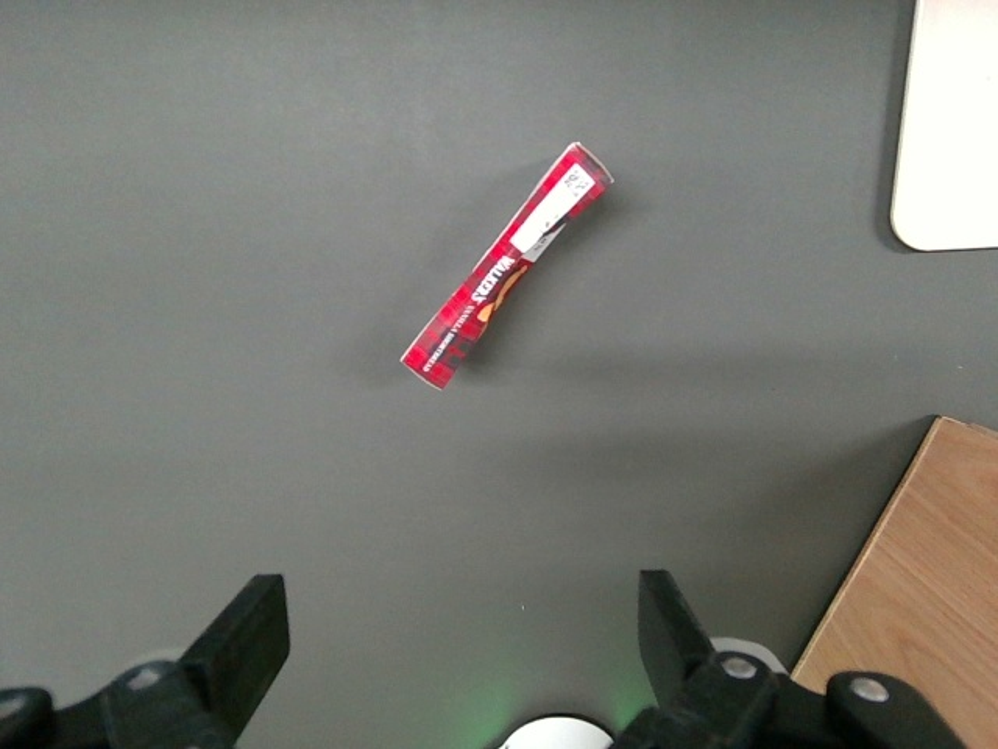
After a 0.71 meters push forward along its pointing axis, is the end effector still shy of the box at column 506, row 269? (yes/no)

no

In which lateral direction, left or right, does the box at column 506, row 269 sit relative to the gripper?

right

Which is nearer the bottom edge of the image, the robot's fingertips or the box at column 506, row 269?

the robot's fingertips

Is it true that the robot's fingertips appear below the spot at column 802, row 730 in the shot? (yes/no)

no

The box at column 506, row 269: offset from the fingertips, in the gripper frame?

0.016 meters to the right / 0.087 meters up / 0.306 meters forward

